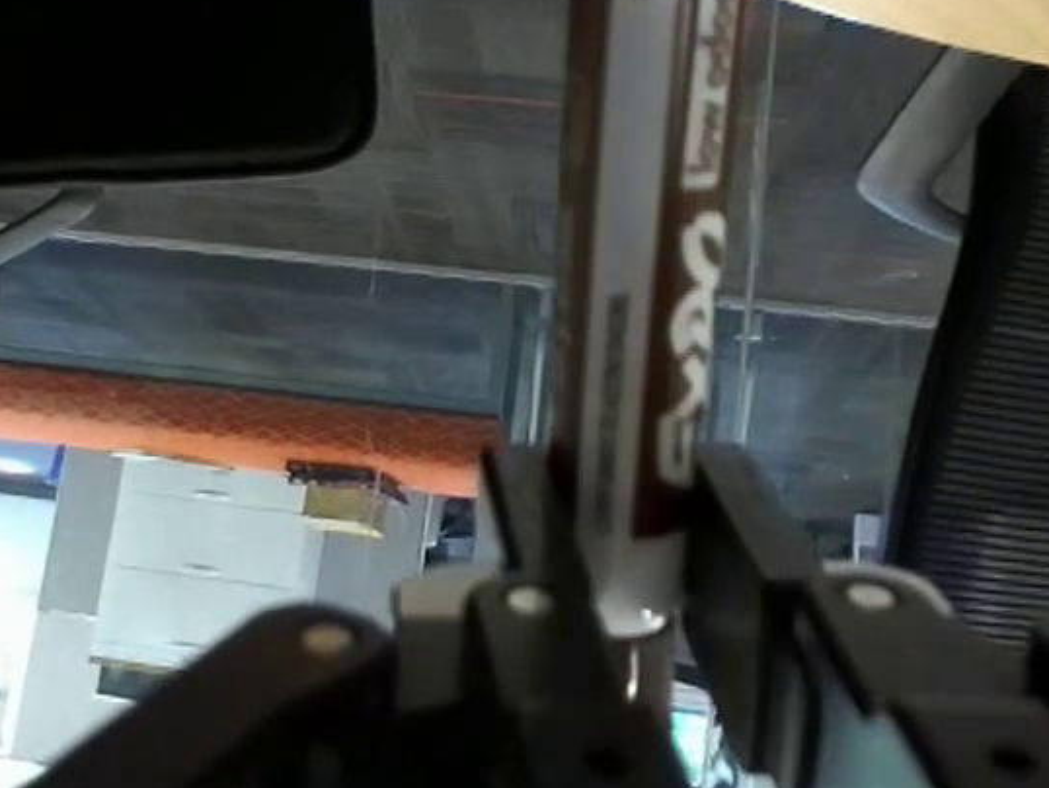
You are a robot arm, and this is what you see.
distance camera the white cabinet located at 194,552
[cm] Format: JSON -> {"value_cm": 495.3}
